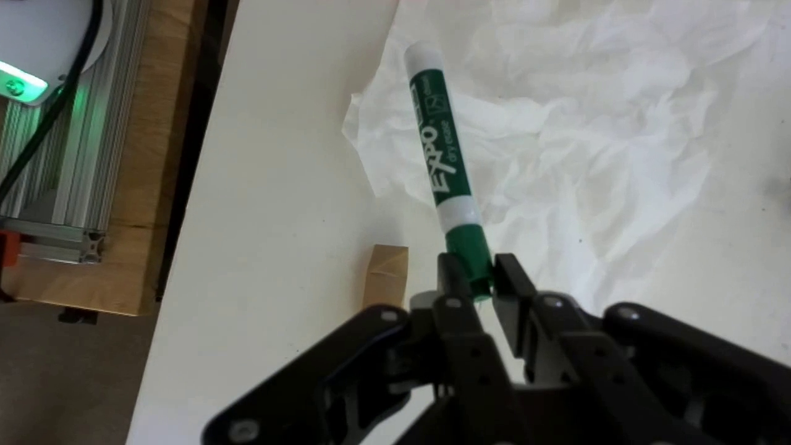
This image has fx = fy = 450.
Operator: I'm curious how wide the marker is. I need it in cm. Digits only.
Robot: 1.6
Operator: I'd like the distance from the camera to the marker. I need it in cm. Digits only.
Robot: 19.2
